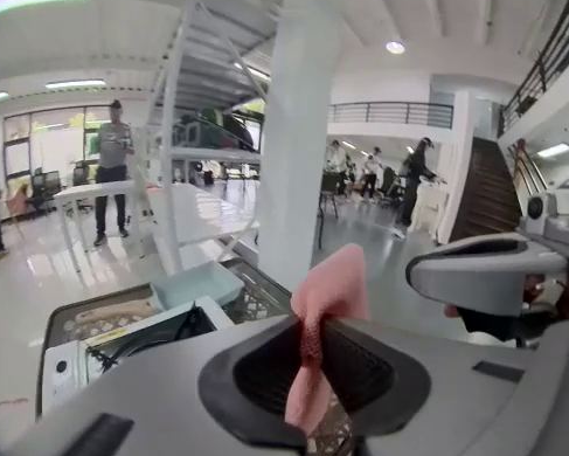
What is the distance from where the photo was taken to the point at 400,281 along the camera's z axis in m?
1.231

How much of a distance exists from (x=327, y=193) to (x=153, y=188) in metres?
2.331

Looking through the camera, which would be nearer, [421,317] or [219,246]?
[421,317]

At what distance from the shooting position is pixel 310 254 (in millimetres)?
1044

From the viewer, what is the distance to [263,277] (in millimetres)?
534

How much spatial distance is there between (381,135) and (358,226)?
4.209 m

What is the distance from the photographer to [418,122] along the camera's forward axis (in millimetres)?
3777

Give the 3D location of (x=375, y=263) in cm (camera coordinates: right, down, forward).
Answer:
(84.6, 34.1, 148.6)

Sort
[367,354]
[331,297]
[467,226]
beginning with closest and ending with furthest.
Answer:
[367,354], [331,297], [467,226]

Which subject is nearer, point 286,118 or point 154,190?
point 286,118

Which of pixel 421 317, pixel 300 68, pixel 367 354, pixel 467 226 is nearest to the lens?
pixel 367 354

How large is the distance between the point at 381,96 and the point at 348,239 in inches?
213.55

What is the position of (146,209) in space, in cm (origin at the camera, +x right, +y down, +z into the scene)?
(-241.5, -30.2, 270.6)

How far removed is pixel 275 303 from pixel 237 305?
0.312 ft

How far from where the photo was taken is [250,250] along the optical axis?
1.490 m

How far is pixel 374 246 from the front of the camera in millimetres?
1823

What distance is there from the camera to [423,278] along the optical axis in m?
0.092

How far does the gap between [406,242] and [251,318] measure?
2.254 m

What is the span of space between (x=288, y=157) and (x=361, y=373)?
2.533 feet

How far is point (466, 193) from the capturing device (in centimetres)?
135.7

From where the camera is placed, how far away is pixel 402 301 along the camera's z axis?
40.00 inches

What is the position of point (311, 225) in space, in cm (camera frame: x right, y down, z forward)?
(14.9, -1.6, 96.4)

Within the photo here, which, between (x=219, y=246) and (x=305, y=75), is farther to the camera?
(x=219, y=246)
